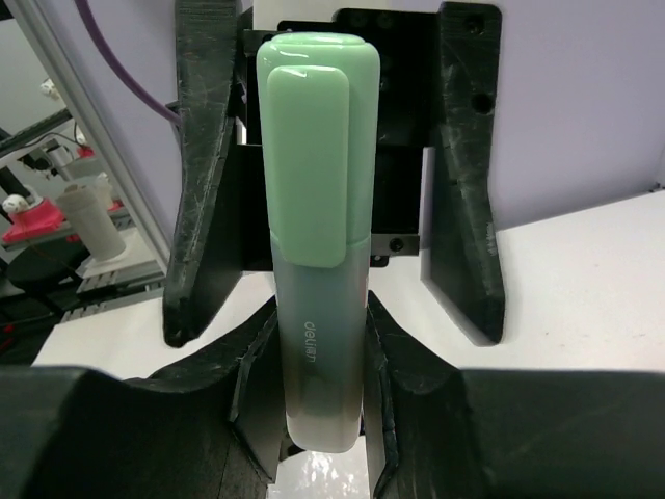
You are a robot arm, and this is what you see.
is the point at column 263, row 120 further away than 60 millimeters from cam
yes

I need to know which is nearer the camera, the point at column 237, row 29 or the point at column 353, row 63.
the point at column 353, row 63

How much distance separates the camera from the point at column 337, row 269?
about 98 millimeters

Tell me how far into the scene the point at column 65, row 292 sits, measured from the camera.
about 1588 millimeters

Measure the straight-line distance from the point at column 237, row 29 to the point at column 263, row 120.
about 81 millimeters

